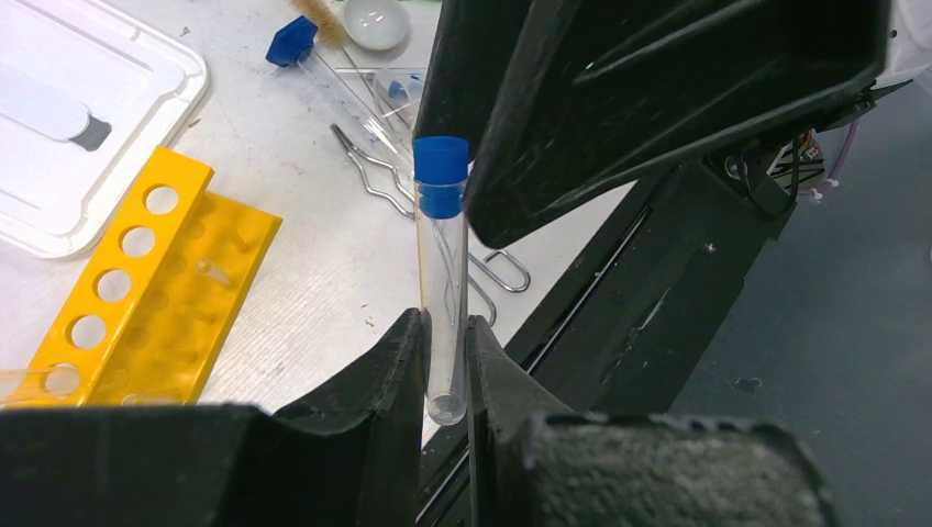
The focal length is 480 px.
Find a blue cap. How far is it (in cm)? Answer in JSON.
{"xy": [292, 41], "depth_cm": 41.5}
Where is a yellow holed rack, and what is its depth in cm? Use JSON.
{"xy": [166, 340], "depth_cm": 37.3}
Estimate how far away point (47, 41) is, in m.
0.404
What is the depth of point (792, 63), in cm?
9.0
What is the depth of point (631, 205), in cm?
51.3
